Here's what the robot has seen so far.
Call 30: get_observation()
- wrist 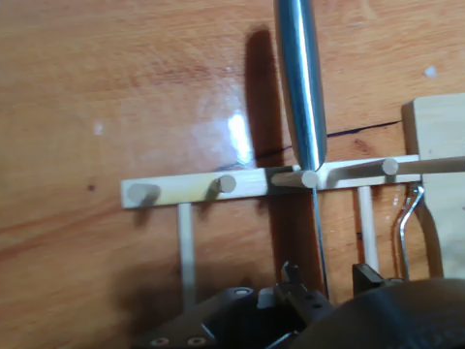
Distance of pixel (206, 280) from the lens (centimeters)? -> Roughly 28.7 centimeters from the viewpoint.
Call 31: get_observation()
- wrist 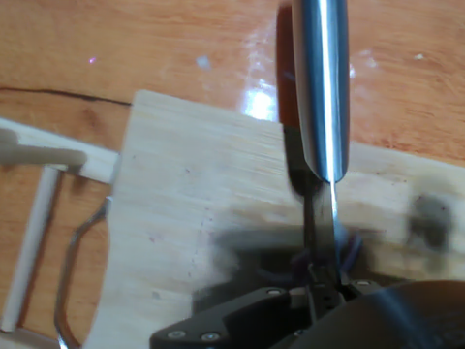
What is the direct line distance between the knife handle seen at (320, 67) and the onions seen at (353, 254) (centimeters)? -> Somewhere around 12.7 centimeters.
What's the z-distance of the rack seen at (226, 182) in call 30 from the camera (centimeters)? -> Estimated at 26.8 centimeters.
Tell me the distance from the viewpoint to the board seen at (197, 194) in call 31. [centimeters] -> Its depth is about 25.9 centimeters.
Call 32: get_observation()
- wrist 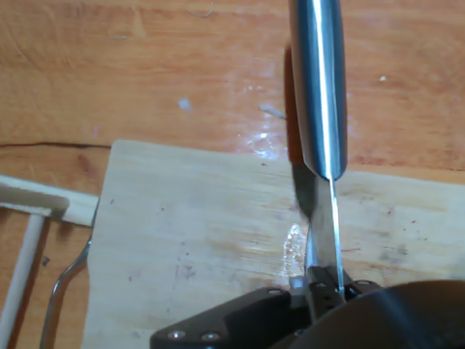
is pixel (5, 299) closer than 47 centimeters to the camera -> Yes.
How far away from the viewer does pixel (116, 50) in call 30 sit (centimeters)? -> The depth is 28.5 centimeters.
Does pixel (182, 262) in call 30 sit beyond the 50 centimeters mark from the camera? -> No.
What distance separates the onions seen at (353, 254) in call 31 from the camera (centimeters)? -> Roughly 25.6 centimeters.
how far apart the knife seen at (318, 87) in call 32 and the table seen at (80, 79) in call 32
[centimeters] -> Close to 19.7 centimeters.
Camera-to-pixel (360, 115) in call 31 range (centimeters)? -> It's about 27.2 centimeters away.
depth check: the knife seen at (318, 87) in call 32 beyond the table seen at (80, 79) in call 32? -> No.
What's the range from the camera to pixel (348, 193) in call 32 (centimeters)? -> Somewhere near 26.2 centimeters.
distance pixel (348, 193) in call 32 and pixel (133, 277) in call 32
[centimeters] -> About 13.9 centimeters, straight-line.
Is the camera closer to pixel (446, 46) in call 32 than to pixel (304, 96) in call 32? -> No.
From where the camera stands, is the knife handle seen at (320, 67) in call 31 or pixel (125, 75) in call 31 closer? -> Closer: the knife handle seen at (320, 67) in call 31
